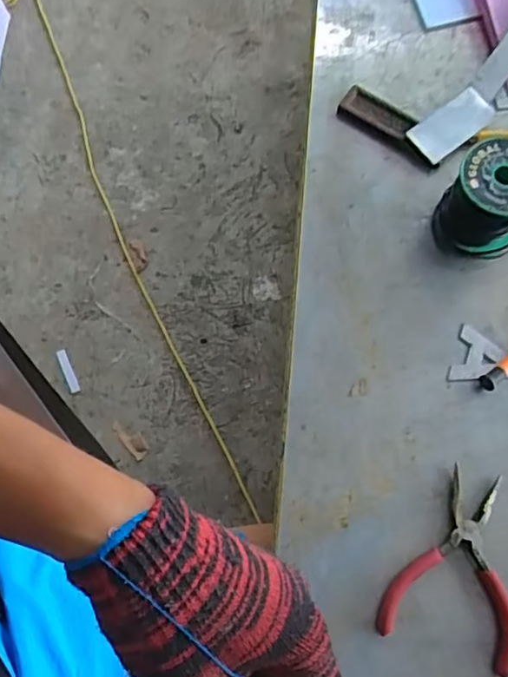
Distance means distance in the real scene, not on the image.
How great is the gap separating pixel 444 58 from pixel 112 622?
0.637 m

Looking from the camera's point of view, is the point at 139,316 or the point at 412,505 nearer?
the point at 412,505

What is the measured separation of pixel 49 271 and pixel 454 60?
0.983m

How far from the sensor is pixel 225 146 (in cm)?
157.3

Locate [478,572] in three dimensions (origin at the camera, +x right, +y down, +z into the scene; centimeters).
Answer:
(17.4, 18.4, 46.5)

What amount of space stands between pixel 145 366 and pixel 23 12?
101.2cm

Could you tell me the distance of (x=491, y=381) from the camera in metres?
0.524

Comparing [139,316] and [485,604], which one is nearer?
[485,604]

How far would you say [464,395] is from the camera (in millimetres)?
530

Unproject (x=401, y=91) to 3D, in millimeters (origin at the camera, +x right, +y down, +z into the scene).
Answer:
(139, -229, 659)

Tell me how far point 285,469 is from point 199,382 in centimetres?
84.2

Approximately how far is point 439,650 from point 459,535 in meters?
0.090

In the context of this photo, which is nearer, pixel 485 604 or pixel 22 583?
pixel 22 583

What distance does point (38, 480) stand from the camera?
230mm

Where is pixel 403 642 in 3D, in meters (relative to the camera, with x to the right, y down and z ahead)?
(0.115, 0.234, 0.445)

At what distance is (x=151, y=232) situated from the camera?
146.4cm

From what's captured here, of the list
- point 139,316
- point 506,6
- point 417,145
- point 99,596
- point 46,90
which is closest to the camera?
point 99,596

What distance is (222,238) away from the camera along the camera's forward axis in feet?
4.804

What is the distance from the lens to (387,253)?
1.923 ft

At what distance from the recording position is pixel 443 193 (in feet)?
2.005

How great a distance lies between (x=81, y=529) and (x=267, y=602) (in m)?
0.080

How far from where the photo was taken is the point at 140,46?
166.6 cm

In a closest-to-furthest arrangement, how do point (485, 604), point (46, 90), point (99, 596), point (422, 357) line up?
point (99, 596)
point (485, 604)
point (422, 357)
point (46, 90)
